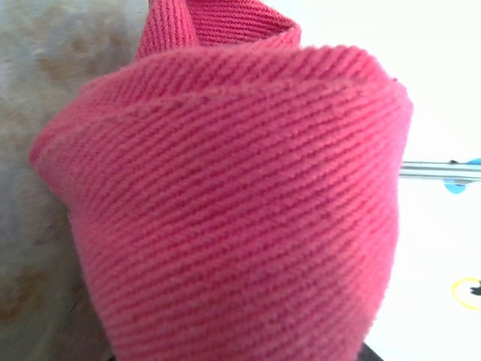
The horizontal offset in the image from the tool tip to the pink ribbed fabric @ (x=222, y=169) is 4 mm to the left.
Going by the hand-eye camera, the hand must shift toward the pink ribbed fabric up.
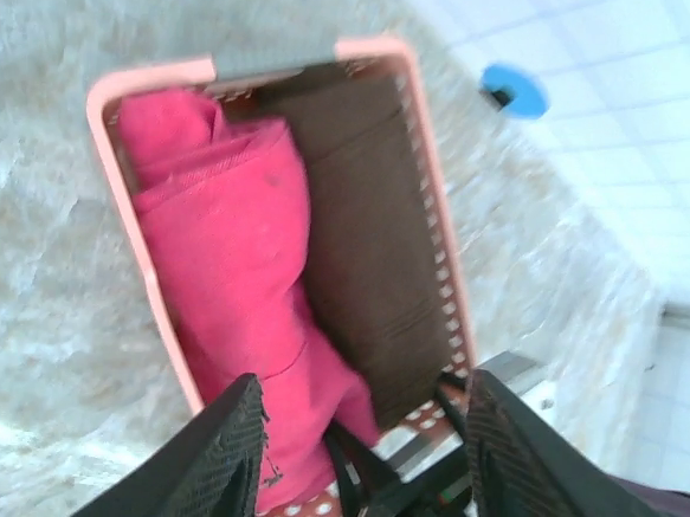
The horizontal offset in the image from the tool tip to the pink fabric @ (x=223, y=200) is 66 mm to the left.
